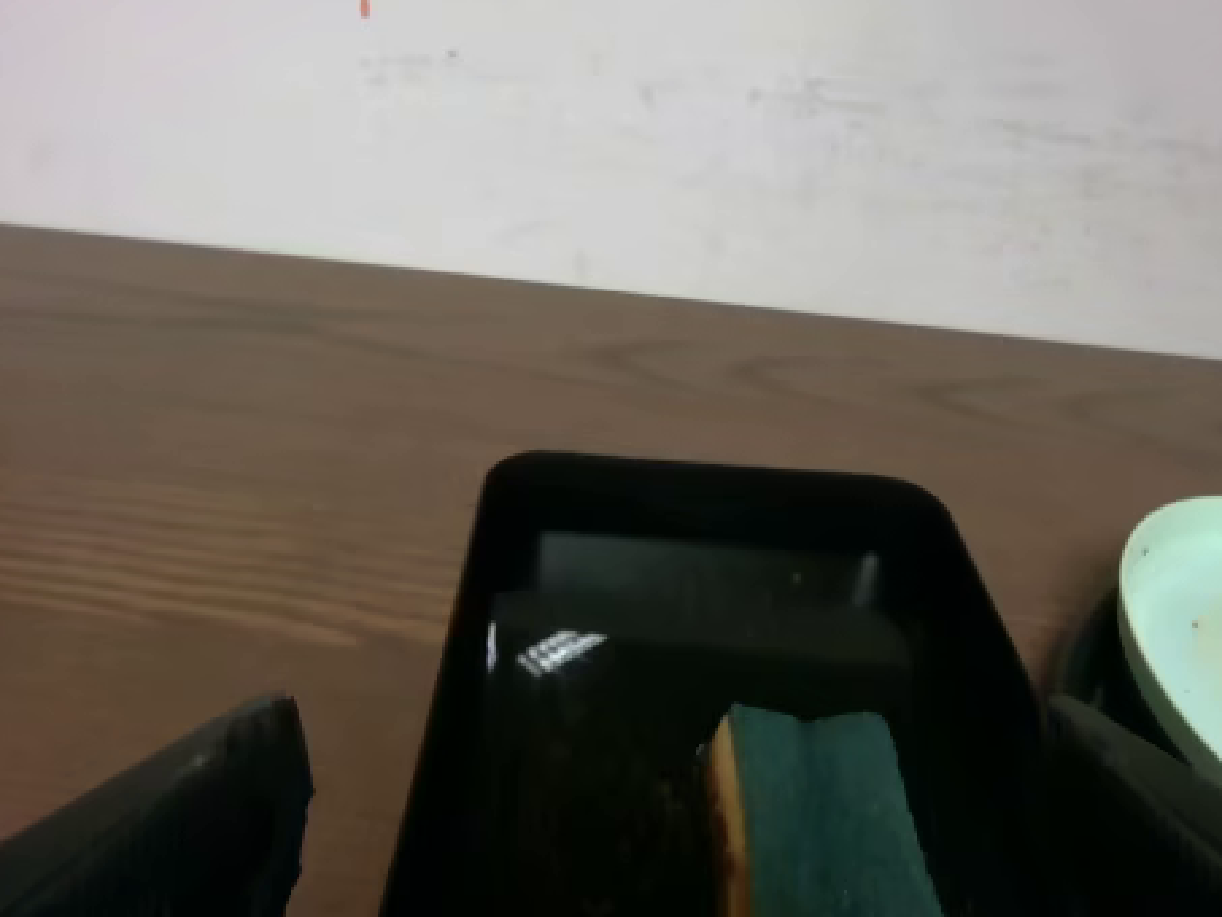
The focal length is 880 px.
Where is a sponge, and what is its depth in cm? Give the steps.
Position in the image: (805, 783)
Edge pixels: (713, 811), (907, 811)
Span in pixels = 907 - 713 = 194 px
True span ~ 5.4 cm
Distance from the camera = focal length * true span / span in pixels = 880 * 5.4 / 194 = 24.5 cm
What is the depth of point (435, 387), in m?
0.47
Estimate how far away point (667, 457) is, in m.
0.43
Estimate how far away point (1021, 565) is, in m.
0.39
